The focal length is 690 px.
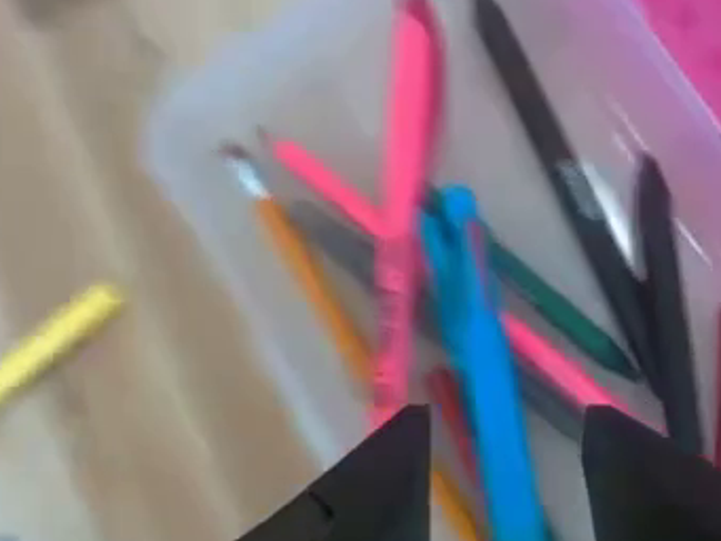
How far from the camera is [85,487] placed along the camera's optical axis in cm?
22.7

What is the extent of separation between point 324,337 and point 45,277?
9.6cm

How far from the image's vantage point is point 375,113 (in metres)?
0.224

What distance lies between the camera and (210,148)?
237 mm

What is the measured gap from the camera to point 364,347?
21.3cm

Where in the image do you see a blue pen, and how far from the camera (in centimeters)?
(493, 396), 18.3 centimeters

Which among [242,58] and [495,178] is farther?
[242,58]

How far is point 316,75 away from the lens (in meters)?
0.232

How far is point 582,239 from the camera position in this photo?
7.85 inches

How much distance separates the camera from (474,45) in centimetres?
21.8

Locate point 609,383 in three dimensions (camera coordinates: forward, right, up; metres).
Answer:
(0.193, 0.073, -0.033)

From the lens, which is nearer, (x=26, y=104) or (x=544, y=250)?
(x=544, y=250)

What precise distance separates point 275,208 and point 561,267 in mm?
89

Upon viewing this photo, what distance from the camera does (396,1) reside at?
0.232 m

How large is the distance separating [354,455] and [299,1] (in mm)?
191

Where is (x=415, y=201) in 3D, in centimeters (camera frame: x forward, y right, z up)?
(20.1, 1.6, 2.0)

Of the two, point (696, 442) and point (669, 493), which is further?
point (696, 442)
